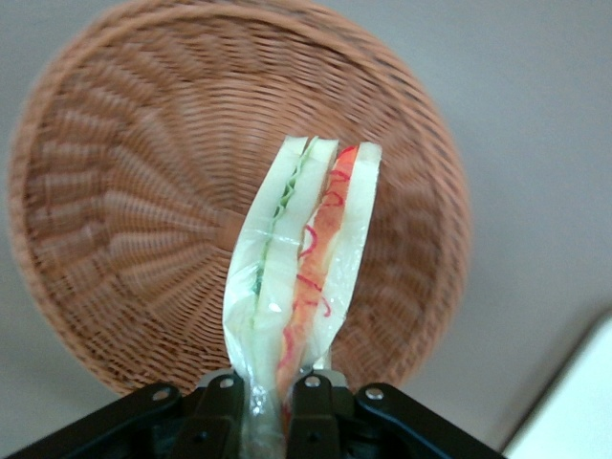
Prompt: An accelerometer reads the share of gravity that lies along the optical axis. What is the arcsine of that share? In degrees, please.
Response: 75

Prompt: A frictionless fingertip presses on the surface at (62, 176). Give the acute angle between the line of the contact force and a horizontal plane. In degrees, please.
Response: 33

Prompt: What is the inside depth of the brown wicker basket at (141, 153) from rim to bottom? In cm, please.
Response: 5

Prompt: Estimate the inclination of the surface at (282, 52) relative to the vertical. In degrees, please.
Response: 25

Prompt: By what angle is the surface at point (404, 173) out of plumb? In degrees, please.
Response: 28

